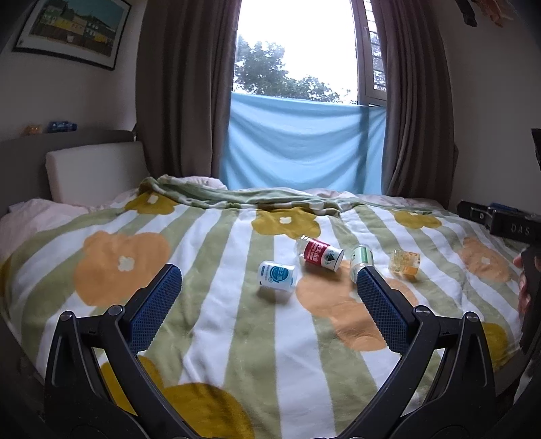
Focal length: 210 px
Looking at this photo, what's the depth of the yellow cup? 43.7 cm
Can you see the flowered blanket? yes
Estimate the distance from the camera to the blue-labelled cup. 40.2 cm
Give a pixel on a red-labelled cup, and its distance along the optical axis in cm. column 320, row 253, 48.9 cm
